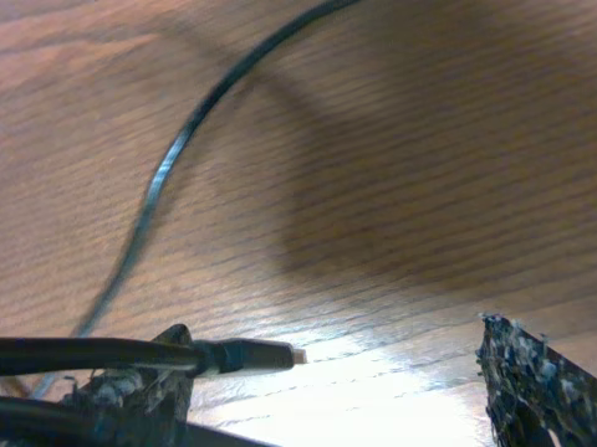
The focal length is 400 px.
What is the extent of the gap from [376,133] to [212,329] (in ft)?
0.331

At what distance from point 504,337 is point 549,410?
2.0 centimetres

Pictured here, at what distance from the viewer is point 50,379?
0.173 metres

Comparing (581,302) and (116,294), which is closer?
(581,302)

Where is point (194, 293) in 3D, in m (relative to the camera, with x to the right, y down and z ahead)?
(-0.041, 0.028, 0.165)

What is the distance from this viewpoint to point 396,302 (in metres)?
0.151

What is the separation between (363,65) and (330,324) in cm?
10.3

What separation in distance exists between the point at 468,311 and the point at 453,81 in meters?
0.088

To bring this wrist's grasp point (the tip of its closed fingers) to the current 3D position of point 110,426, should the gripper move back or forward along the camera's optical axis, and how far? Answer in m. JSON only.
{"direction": "back", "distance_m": 0.027}

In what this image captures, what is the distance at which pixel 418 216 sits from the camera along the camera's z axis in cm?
15.1

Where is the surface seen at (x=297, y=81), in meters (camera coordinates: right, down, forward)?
(0.000, -0.057, 0.162)

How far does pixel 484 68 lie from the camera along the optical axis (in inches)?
5.88

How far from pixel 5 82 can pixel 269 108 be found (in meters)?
0.120

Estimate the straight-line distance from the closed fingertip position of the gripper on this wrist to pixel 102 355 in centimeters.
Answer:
4.8

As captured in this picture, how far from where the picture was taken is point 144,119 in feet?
0.569

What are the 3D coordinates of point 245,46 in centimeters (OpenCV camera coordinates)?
(-2.1, -7.3, 16.7)

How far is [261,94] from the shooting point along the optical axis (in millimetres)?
165

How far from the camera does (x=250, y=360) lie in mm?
151

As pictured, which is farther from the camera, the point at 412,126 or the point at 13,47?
the point at 13,47

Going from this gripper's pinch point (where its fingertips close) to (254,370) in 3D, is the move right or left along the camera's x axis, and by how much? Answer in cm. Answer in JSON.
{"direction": "left", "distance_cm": 2.4}

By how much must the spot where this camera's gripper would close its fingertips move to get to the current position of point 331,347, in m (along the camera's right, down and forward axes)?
(0.006, 0.013, 0.060)

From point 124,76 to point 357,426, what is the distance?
171 mm

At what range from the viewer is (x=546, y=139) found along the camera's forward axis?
0.144m

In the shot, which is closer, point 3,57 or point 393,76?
point 393,76

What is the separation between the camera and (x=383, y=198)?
0.154 metres
